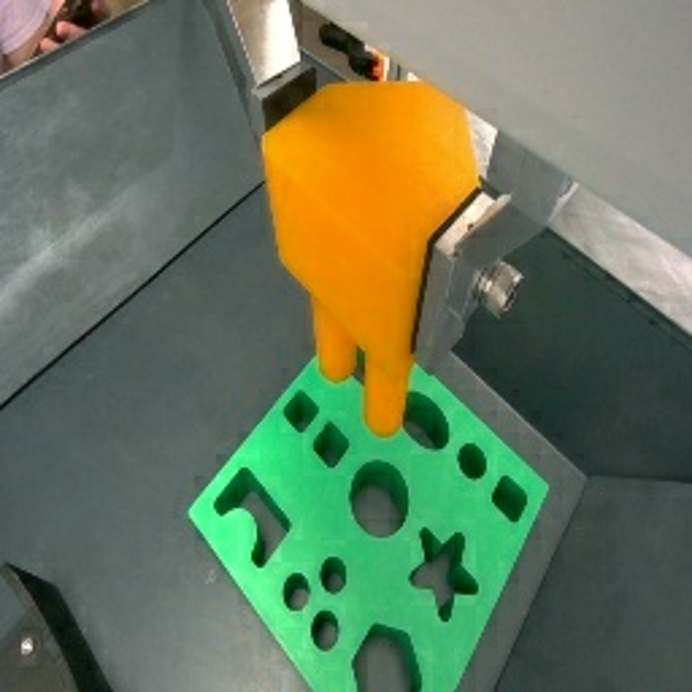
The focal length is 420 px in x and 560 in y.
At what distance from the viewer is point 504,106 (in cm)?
6.9

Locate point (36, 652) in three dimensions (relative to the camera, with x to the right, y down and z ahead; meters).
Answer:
(-0.255, 0.194, 0.353)

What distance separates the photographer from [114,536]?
1.315ft

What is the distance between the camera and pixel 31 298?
0.460 metres

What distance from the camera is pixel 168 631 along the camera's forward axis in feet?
1.209

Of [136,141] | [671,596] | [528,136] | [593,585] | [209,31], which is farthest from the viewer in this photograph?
[209,31]

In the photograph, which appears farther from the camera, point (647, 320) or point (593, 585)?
point (593, 585)

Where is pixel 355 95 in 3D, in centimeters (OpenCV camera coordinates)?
(0.6, -6.9, 15.5)

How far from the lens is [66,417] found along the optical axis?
1.477 ft

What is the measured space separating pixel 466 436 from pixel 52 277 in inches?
18.32

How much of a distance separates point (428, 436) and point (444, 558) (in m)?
0.095

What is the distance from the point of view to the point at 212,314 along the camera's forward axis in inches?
20.14

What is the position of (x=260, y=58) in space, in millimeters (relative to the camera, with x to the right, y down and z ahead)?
(-26, -73, 142)

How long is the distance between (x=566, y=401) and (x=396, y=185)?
36.2 cm

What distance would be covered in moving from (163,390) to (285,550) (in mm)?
209

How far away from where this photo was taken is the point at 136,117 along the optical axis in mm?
514

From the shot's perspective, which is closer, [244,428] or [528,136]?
[528,136]

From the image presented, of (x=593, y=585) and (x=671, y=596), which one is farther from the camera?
(x=593, y=585)

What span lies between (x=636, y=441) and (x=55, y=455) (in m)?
0.568

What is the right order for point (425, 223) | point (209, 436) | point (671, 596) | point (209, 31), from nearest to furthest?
point (425, 223)
point (671, 596)
point (209, 436)
point (209, 31)

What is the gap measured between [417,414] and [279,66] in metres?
0.340

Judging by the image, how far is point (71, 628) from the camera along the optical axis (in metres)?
0.355

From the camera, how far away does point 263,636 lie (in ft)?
1.213
